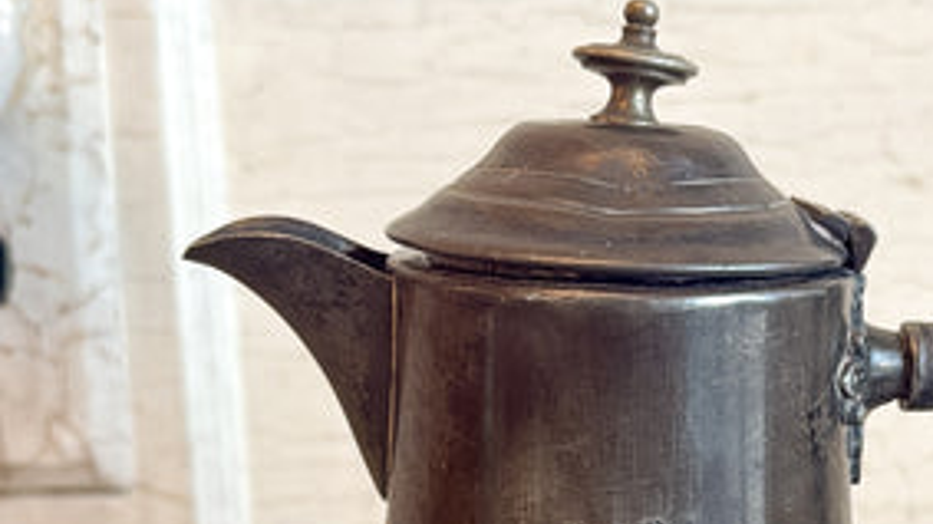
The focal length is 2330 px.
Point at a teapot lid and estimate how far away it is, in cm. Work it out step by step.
Pixel: (624, 192)
Endpoints: (393, 222), (842, 225)
Size in pixels = sqrt((842 - 393)**2 + (225 - 222)**2) = 449 px
Real size ~ 8.1 cm
Distance = focal length * real size / size in pixels = 2330 * 8.1 / 449 = 42.0 cm
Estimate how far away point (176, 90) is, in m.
0.680
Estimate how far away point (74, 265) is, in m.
0.683
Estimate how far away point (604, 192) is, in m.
0.418
